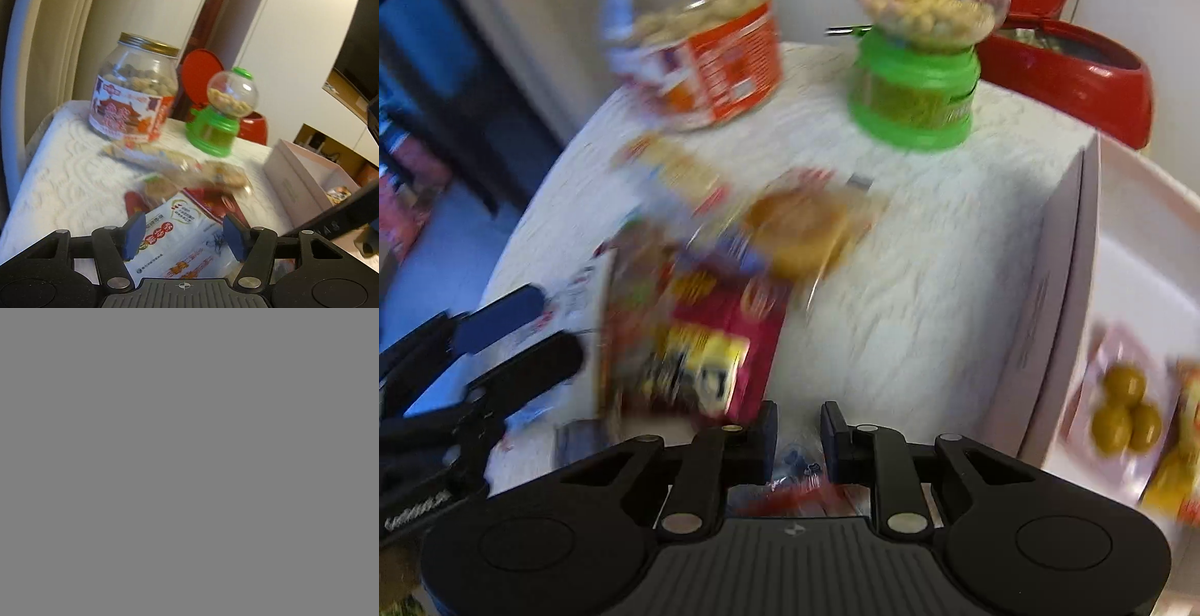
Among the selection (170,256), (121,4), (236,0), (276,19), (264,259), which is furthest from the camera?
(236,0)

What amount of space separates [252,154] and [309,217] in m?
0.194

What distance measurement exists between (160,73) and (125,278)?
25.8 cm

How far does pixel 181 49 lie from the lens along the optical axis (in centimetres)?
59.4

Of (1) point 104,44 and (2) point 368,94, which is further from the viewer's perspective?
(2) point 368,94

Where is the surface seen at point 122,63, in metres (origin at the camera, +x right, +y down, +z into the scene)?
(-0.083, -0.114, 0.254)

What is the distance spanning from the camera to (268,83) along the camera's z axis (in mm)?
789

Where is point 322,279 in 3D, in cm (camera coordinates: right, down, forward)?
(4.3, 4.0, 5.3)

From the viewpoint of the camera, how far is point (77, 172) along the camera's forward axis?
208mm

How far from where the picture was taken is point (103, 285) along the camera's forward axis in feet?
0.185

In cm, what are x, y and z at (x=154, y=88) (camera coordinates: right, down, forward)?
(-4.4, -8.3, 27.0)

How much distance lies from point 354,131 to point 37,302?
4.720 feet

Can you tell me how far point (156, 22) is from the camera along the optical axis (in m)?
0.486

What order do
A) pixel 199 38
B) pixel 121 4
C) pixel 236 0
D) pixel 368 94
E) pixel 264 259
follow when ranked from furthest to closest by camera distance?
pixel 368 94, pixel 199 38, pixel 236 0, pixel 121 4, pixel 264 259

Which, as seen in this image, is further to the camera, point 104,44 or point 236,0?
point 236,0

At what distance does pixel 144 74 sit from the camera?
261mm

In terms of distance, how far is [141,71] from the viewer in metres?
0.259

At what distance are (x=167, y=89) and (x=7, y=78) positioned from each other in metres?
0.271

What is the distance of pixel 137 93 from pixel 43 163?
13.6 cm

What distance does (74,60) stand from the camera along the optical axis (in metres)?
0.381

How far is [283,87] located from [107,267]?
0.900 m

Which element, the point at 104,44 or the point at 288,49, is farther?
the point at 288,49

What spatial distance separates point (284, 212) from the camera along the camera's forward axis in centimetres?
29.6
